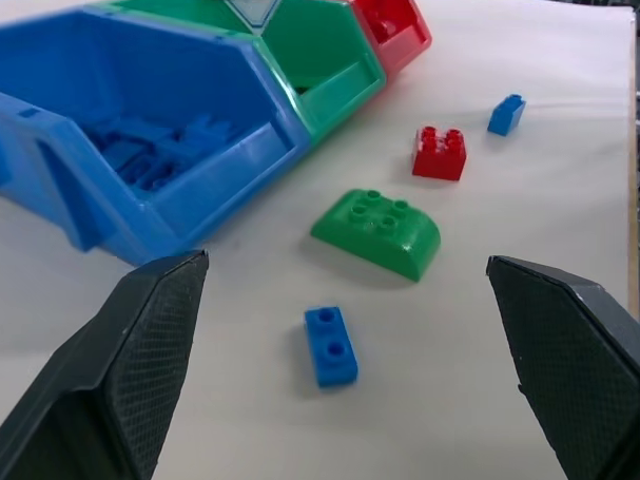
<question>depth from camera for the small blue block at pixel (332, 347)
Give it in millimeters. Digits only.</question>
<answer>174</answer>
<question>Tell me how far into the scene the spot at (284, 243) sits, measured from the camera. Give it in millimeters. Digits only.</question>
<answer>239</answer>
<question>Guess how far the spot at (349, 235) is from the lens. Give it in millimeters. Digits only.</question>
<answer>224</answer>
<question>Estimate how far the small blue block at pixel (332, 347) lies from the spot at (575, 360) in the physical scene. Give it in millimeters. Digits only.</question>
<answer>114</answer>
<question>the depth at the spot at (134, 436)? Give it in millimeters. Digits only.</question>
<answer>63</answer>
